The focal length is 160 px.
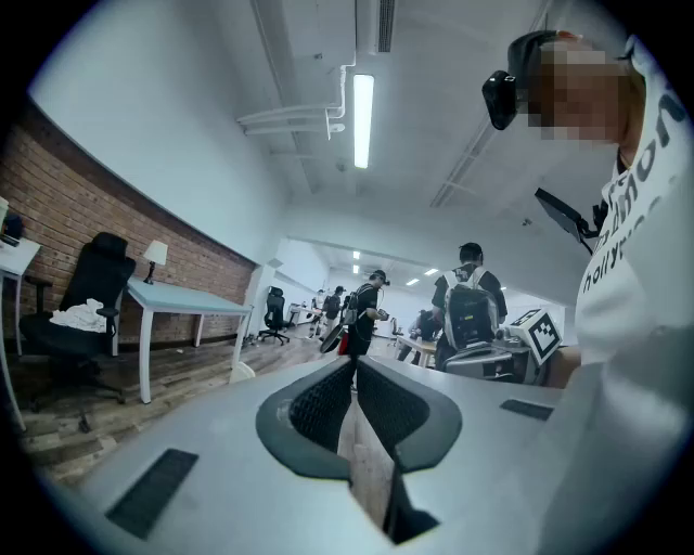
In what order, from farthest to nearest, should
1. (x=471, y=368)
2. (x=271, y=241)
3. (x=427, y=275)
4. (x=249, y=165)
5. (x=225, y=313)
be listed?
(x=427, y=275) → (x=271, y=241) → (x=249, y=165) → (x=225, y=313) → (x=471, y=368)

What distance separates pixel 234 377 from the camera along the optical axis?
67.3cm

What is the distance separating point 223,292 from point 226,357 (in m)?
0.967

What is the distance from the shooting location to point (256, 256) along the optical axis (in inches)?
103.18

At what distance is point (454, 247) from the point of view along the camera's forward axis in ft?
9.413

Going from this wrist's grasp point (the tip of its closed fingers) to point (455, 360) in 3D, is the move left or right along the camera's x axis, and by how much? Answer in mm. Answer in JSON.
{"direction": "right", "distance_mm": 160}

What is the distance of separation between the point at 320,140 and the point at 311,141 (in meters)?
0.143

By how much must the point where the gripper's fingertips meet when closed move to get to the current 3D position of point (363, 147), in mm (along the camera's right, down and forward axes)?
(157, -1593, 1564)

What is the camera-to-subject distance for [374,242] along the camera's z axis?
2.948 m

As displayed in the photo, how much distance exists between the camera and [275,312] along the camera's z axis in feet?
10.151

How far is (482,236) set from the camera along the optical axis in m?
2.879

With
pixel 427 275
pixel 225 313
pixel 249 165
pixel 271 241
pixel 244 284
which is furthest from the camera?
pixel 427 275

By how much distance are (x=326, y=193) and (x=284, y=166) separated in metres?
1.006

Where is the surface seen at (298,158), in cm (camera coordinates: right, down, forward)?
(-83.3, -190.4, 226.8)

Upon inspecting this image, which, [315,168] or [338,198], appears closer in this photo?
[315,168]

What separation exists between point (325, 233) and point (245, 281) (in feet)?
5.606

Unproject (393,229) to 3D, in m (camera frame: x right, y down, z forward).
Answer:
(0.811, -0.880, 2.978)

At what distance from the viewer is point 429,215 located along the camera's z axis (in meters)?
3.001

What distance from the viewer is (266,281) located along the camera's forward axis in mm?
2981

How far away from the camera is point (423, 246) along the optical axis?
2.896 m

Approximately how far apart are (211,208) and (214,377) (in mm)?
1851

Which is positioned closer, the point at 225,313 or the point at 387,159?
the point at 225,313

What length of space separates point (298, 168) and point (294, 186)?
0.606 meters

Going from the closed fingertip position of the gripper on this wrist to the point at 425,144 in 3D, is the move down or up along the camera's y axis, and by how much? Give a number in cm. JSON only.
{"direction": "up", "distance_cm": 187.2}

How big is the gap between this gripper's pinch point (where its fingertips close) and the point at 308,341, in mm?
4364

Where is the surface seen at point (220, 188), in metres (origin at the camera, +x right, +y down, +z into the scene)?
(-1.537, -1.045, 1.510)

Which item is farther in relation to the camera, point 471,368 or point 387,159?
point 387,159
